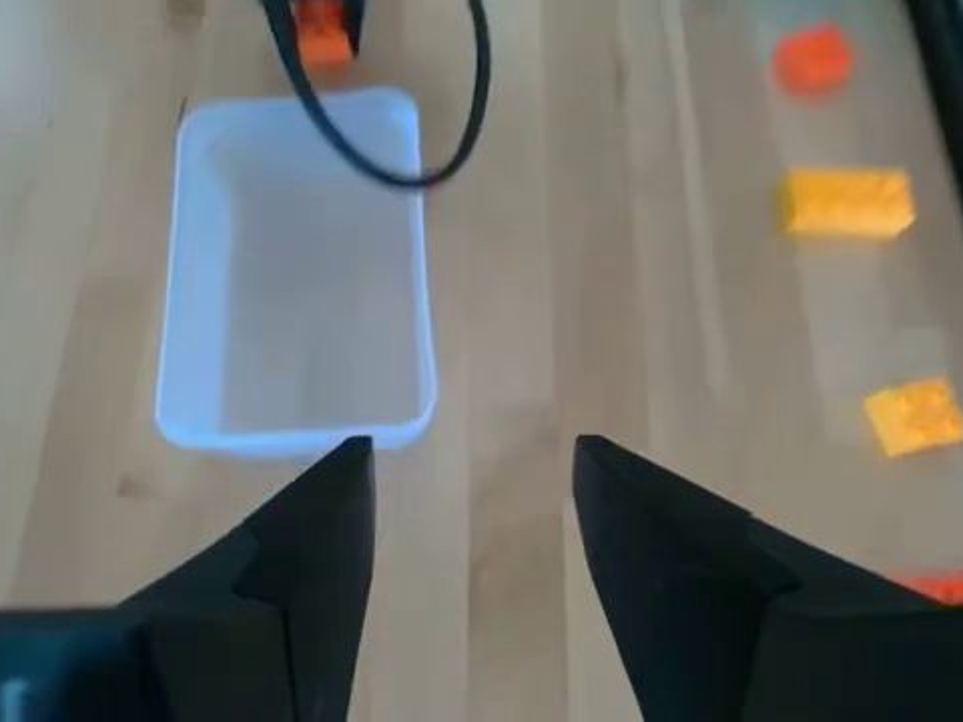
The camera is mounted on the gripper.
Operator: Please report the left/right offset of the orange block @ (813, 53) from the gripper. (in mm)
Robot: 231 millimeters right
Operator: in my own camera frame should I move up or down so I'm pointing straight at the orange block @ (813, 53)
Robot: up
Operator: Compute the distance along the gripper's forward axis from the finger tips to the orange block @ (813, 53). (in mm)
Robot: 351 millimeters
